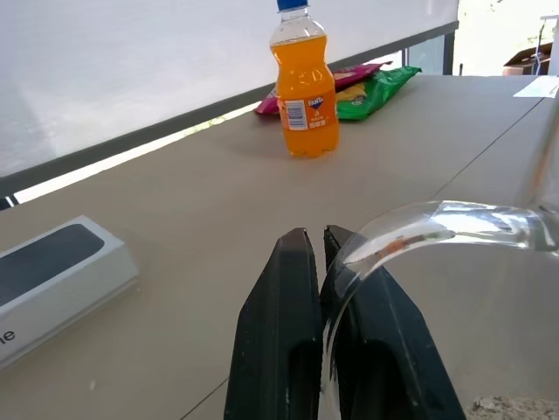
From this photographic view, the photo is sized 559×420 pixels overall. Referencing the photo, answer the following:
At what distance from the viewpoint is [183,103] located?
2.294ft

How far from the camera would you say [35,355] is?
0.683 ft

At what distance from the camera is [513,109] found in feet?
1.366

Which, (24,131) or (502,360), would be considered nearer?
(502,360)

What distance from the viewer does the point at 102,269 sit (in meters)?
0.233

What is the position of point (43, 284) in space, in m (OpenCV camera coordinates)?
(-0.149, 0.045, 0.214)

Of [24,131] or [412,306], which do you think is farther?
[24,131]

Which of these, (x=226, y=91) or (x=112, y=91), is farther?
(x=226, y=91)

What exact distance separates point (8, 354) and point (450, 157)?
1.240 ft

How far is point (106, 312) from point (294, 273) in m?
0.206

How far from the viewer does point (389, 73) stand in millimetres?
550

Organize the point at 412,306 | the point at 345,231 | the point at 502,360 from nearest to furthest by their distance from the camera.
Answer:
the point at 412,306
the point at 345,231
the point at 502,360

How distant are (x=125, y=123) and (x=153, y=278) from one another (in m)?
0.473

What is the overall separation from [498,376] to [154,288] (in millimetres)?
206

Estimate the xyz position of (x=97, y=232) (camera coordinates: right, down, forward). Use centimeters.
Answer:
(-14.3, 1.5, 26.6)

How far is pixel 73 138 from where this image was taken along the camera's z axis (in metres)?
0.581

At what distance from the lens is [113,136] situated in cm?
62.3

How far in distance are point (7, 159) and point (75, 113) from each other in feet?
0.410

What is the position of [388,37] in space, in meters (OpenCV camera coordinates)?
(0.348, -0.572, 1.118)

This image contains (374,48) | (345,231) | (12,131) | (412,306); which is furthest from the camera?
(374,48)

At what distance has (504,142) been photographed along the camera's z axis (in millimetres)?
343

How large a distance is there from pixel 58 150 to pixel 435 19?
133.6cm

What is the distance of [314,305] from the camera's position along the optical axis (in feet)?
0.211
